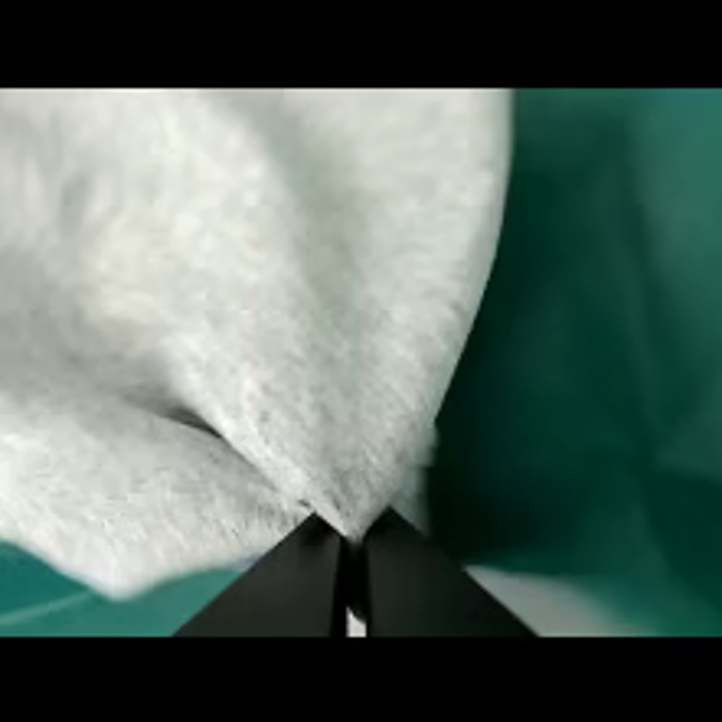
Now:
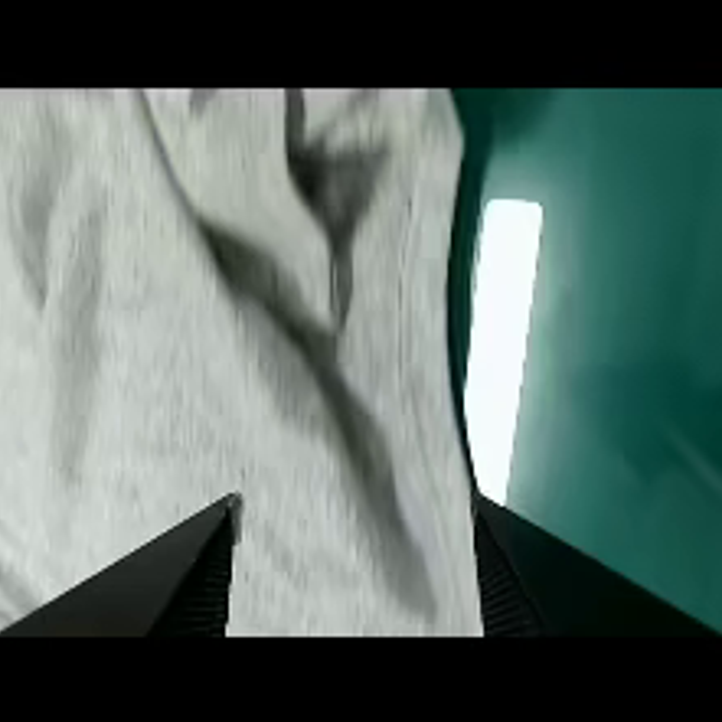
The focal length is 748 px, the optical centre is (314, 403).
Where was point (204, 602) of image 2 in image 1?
on the gripper
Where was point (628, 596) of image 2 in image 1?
on the gripper
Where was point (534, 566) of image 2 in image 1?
on the gripper
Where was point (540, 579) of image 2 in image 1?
on the gripper
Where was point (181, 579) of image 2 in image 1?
on the gripper
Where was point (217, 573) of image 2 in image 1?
on the gripper
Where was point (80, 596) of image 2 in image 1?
on the gripper
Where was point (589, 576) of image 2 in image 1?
on the gripper
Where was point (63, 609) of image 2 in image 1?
on the gripper
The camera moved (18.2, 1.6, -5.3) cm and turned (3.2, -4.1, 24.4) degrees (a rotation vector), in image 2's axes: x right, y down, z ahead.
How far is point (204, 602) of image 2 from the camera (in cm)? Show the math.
Match in image 1: it moves with the camera, so can't triangulate
Depth ≈ 13.9 cm
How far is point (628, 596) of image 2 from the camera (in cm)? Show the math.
Match in image 1: it moves with the camera, so can't triangulate
Depth ≈ 11.8 cm
